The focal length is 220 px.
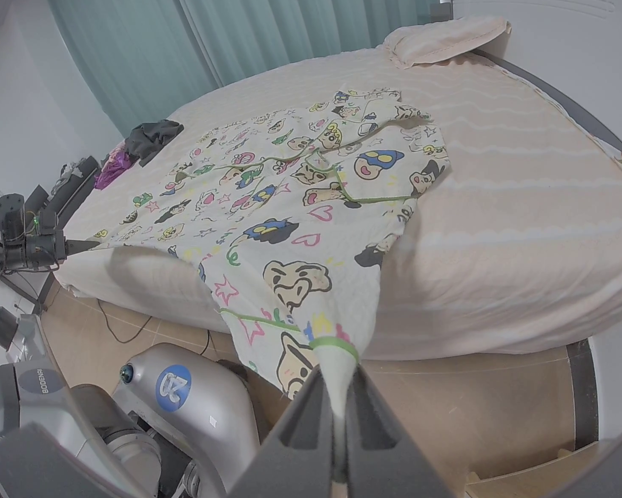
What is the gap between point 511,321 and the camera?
18.6cm

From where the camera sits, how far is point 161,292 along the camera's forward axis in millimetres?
343

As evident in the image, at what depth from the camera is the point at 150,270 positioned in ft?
1.055

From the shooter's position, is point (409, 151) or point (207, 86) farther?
point (207, 86)

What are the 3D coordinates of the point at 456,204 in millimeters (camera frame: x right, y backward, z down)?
(155, -204, -48)

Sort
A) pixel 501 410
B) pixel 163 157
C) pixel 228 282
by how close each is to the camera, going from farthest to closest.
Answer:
1. pixel 163 157
2. pixel 501 410
3. pixel 228 282

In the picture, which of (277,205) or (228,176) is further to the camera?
(228,176)

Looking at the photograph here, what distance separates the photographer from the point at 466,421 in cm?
34.9

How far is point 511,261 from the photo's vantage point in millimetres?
158

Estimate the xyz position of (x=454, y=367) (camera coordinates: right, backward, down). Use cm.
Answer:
(34.8, -43.2, 29.3)

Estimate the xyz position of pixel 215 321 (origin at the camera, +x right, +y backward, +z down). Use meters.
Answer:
(-0.160, -0.343, 0.119)

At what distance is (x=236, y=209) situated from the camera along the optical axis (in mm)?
273

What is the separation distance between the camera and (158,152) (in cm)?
70.8

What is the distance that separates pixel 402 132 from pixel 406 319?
0.849ft

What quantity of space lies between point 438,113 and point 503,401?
64.8 centimetres

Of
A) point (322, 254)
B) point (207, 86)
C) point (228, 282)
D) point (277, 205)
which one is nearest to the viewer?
point (322, 254)

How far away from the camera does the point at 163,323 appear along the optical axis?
787mm

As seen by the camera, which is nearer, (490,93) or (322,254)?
(322,254)

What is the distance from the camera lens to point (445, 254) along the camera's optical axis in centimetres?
18.3

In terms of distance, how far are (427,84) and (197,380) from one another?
0.823 m

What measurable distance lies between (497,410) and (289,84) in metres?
1.190

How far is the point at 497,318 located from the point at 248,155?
0.463 m

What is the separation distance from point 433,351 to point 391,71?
74.5cm
